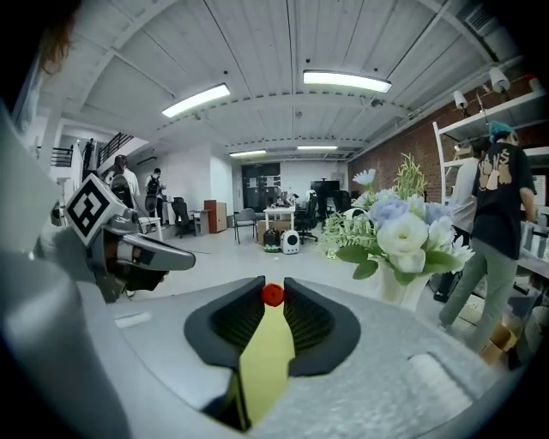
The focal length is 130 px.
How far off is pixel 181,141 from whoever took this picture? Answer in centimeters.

Around 299.6 cm.

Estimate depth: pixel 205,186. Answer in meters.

Around 3.517 m.

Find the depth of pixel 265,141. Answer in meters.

Around 3.769 m.

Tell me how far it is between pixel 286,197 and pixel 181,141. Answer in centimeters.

Around 353.8 cm.

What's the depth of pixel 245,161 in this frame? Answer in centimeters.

Around 457.5 cm.

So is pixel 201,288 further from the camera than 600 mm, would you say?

Yes.

